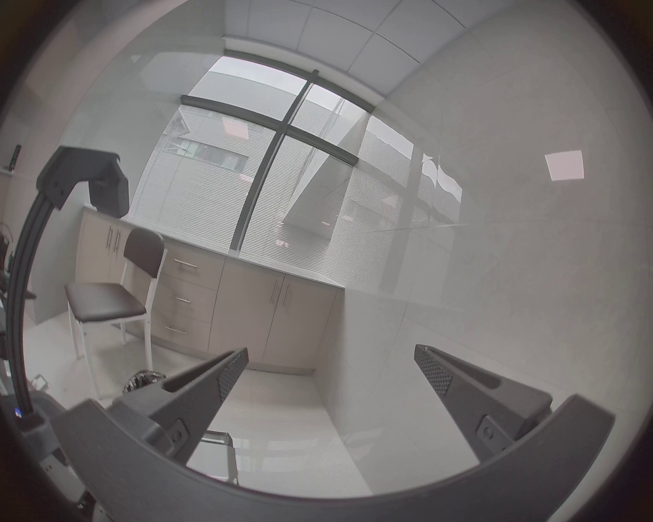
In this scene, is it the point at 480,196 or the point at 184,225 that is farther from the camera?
the point at 184,225

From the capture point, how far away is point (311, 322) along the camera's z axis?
3.838 feet

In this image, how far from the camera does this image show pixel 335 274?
4.641 ft

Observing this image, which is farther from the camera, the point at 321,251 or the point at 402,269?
the point at 321,251

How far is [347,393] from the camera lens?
822 mm

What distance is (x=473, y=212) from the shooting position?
0.500 metres

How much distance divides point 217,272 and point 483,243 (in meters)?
1.264

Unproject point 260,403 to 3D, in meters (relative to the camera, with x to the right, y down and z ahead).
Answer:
(-0.397, 0.852, 0.833)

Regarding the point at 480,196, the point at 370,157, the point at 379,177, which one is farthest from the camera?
the point at 370,157

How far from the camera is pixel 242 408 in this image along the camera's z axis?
745 millimetres

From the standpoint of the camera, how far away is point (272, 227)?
148.6 cm

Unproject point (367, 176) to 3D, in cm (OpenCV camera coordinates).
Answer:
(34.0, -70.2, 135.9)

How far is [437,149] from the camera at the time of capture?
2.300 ft

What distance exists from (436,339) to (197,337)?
4.300 ft

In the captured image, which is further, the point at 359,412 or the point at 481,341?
the point at 359,412

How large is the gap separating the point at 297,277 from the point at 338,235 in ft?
2.071

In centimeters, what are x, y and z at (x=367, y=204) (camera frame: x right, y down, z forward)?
(29.7, -41.2, 123.9)

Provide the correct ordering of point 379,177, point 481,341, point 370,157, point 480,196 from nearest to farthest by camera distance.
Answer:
point 481,341
point 480,196
point 379,177
point 370,157

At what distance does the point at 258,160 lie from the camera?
4.631ft

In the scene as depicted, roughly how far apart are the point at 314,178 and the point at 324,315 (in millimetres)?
1230

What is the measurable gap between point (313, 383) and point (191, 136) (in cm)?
243.2

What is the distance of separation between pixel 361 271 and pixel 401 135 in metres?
1.006

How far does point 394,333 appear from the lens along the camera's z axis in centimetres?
69.5
